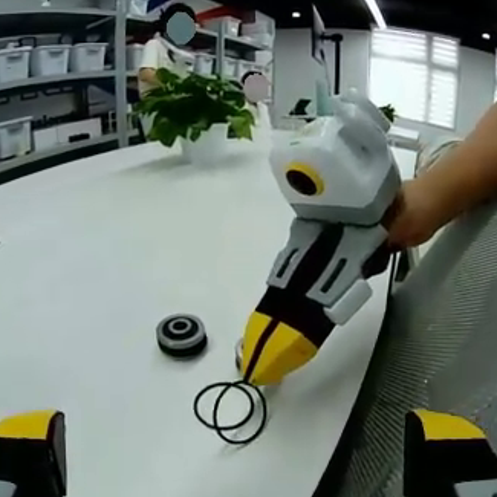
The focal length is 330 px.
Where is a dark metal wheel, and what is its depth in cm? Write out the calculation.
Pixel: (181, 335)
Edges: (156, 335), (205, 335)
Apparent span = 205 - 156 = 49 px
Real span ≈ 4.1 cm
Depth = focal length · real span / apparent span = 330 · 4.1 / 49 = 27.6 cm
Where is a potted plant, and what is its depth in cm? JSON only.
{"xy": [194, 110], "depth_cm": 81.7}
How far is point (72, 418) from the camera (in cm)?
19.9
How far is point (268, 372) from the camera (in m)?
0.198
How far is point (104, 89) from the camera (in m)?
2.377
